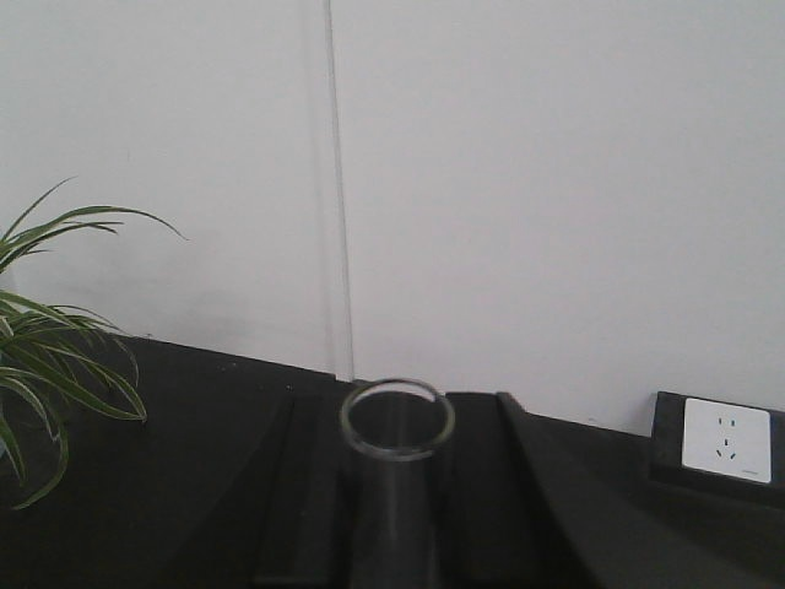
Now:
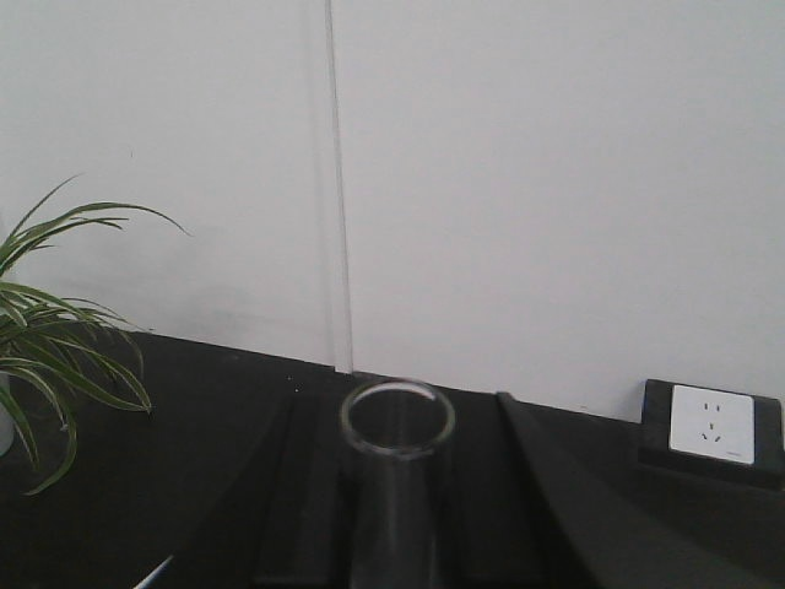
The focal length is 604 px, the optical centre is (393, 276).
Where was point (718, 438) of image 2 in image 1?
[733, 455]
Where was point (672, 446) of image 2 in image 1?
[685, 462]
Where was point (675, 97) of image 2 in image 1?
[689, 99]
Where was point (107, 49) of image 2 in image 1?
[102, 48]
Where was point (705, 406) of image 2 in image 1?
[720, 421]
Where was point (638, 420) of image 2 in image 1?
[648, 434]
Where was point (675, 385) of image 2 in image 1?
[687, 399]
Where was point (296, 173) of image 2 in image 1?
[295, 176]
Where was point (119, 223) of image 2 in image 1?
[113, 227]
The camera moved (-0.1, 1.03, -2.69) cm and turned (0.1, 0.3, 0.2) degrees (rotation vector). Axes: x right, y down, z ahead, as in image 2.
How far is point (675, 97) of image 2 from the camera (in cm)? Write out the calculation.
In image 1: (689, 99)
Lens distortion: small
With the camera's turn undone = (689, 99) rotated by (-0.1, -0.3, -0.2) degrees = (684, 100)
Shift in x = 684 - 675 = 9 px, too small to triangulate
Depth ≈ 67.6 cm
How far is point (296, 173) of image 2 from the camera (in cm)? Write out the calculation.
In image 1: (295, 176)
Lens distortion: small
With the camera's turn undone = (295, 176) rotated by (-0.1, -0.3, -0.2) degrees = (291, 177)
Shift in x = 291 - 296 = -5 px, too small to triangulate
Depth ≈ 89.8 cm
